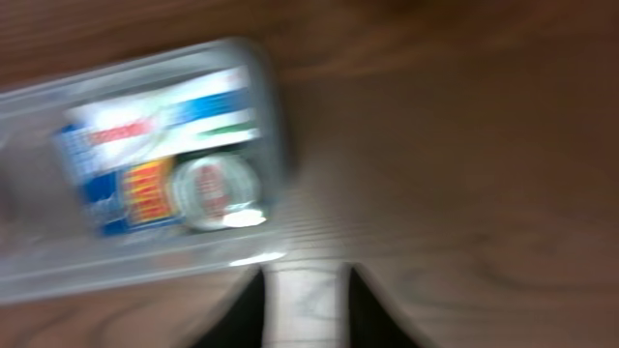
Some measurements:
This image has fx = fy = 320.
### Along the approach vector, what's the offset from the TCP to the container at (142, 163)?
That'd be 6.3 inches.

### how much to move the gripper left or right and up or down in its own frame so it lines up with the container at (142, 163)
It's 5.3 inches left and 1.1 inches down.

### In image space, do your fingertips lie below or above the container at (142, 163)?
In the camera image, the fingertips are below the container at (142, 163).

